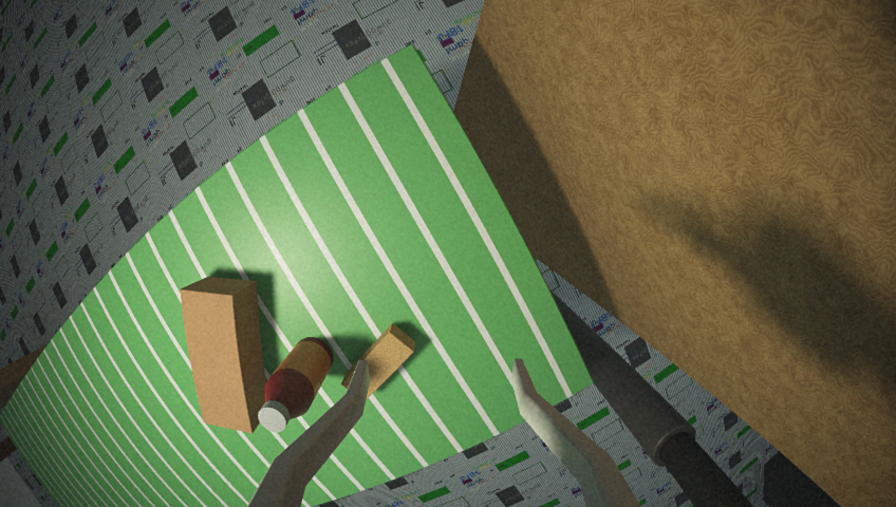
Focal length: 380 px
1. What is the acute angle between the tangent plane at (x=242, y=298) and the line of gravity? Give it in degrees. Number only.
0
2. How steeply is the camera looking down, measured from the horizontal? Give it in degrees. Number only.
80
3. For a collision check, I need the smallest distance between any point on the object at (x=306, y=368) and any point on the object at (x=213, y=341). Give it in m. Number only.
0.048
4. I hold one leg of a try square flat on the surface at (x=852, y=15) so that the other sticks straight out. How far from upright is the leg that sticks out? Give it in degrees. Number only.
90
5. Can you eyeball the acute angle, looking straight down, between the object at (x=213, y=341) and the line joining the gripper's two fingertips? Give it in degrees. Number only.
86
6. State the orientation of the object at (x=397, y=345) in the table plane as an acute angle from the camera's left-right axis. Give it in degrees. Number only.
48
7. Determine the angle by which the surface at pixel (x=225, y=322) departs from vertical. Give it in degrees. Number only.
90
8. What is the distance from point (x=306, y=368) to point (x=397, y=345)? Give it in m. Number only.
0.109
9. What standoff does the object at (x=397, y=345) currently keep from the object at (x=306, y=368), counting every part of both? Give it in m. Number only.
0.021
